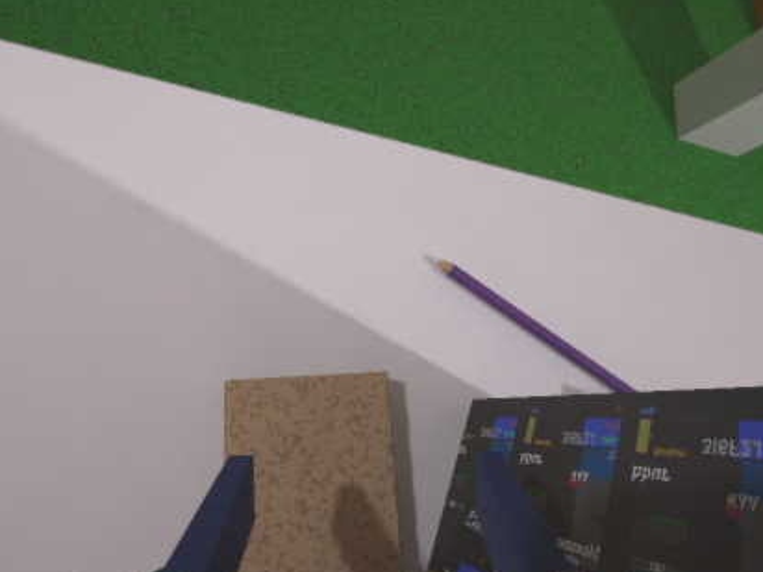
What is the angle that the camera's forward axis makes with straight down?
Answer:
23 degrees
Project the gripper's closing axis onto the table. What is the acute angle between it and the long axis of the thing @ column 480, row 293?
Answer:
31 degrees
